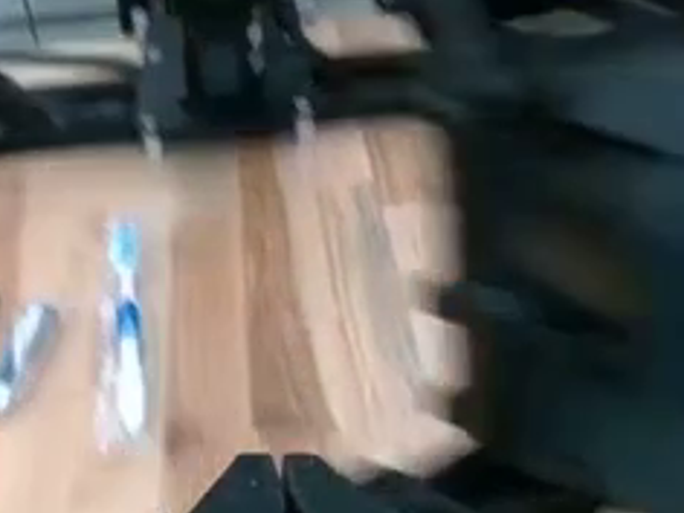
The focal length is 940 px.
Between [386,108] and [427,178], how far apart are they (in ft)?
0.280

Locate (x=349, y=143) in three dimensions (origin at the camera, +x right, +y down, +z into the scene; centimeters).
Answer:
(0.2, -7.7, 66.5)

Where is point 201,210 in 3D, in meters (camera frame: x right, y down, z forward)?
(-0.092, -0.029, 0.604)

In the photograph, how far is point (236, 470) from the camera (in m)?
0.097

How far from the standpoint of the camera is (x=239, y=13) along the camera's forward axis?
25.32 inches

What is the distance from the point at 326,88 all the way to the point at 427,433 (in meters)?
0.318

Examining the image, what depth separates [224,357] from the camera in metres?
0.495

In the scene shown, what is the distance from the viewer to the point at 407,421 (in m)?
0.460

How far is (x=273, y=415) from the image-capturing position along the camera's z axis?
0.463m

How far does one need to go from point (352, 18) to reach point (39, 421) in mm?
469

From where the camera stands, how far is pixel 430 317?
20.49 inches

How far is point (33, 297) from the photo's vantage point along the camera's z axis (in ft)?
1.758

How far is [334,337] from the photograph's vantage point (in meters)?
0.508

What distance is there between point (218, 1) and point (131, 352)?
0.262 m

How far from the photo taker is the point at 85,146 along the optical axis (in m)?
0.669

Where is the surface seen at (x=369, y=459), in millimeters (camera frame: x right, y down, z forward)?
(12, 95, 441)
